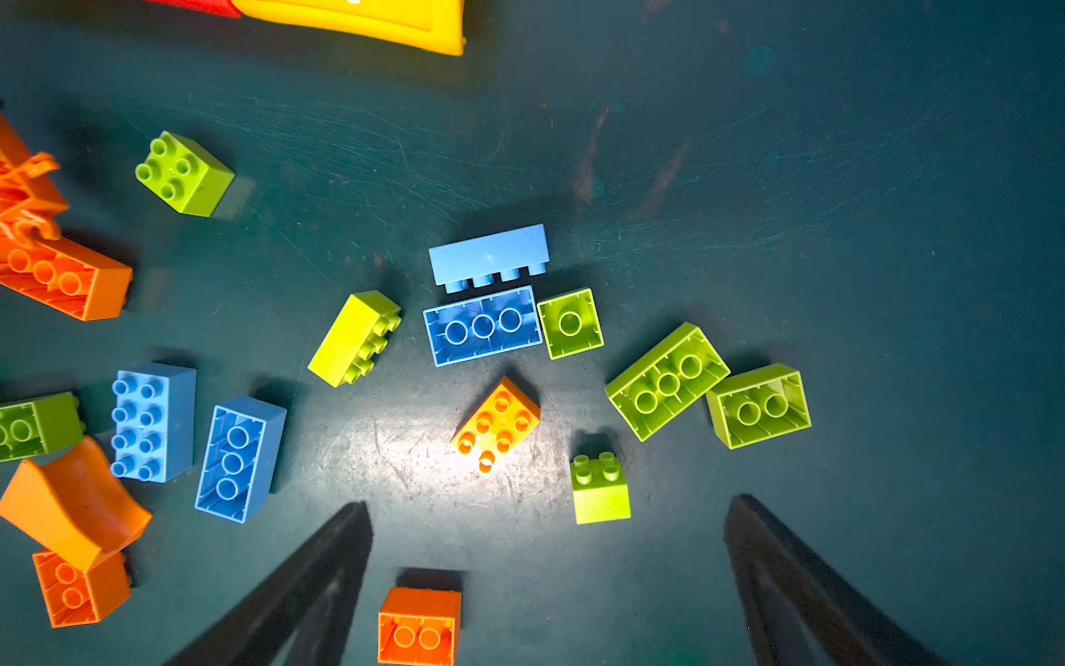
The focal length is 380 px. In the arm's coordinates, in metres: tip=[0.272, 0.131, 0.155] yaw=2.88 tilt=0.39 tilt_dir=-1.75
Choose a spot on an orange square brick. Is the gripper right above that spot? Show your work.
Orange square brick: at (505, 419)
Where the gripper would land: (537, 375)
Error right in the picture ≈ -0.018 m
Error up in the picture ≈ -0.020 m
Picture right, in the arm's axes = (cos(yaw), sin(yaw)) = (cos(2.88), sin(2.88)) = (-0.966, 0.259)
Picture up, in the arm's axes = (-sin(yaw), cos(yaw)) = (-0.259, -0.966)
Move = error right · picture right + error up · picture up = -0.018 · (-0.966, 0.259) + (-0.020) · (-0.259, -0.966) = (0.023, 0.015) m
Target = tip + move = (0.272, 0.131) + (0.023, 0.015) = (0.295, 0.146) m
Distance to move = √(0.023² + 0.015²) = 0.027 m
Lined up (within 0.02 m)? 0.027 ≥ 0.02, so no
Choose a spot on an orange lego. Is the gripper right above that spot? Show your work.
Orange lego: at (419, 618)
Where the gripper would land: (537, 375)
Error right in the picture ≈ -0.072 m
Error up in the picture ≈ -0.137 m
Picture right, in the arm's axes = (cos(yaw), sin(yaw)) = (cos(2.88), sin(2.88)) = (-0.966, 0.259)
Picture up, in the arm's axes = (-sin(yaw), cos(yaw)) = (-0.259, -0.966)
Move = error right · picture right + error up · picture up = -0.072 · (-0.966, 0.259) + (-0.137) · (-0.259, -0.966) = (0.105, 0.114) m
Target = tip + move = (0.272, 0.131) + (0.105, 0.114) = (0.377, 0.245) m
Distance to move = √(0.105² + 0.114²) = 0.155 m
Lined up (within 0.02 m)? 0.155 ≥ 0.02, so no
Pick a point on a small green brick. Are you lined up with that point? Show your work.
Small green brick: at (179, 170)
Where the gripper would land: (537, 375)
Error right in the picture ≈ -0.201 m
Error up in the picture ≈ 0.114 m
Picture right, in the arm's axes = (cos(yaw), sin(yaw)) = (cos(2.88), sin(2.88)) = (-0.966, 0.259)
Picture up, in the arm's axes = (-sin(yaw), cos(yaw)) = (-0.259, -0.966)
Move = error right · picture right + error up · picture up = -0.201 · (-0.966, 0.259) + 0.114 · (-0.259, -0.966) = (0.165, -0.162) m
Target = tip + move = (0.272, 0.131) + (0.165, -0.162) = (0.437, -0.031) m
Distance to move = √(0.165² + (-0.162)²) = 0.231 m
Lined up (within 0.02 m)? 0.231 ≥ 0.02, so no
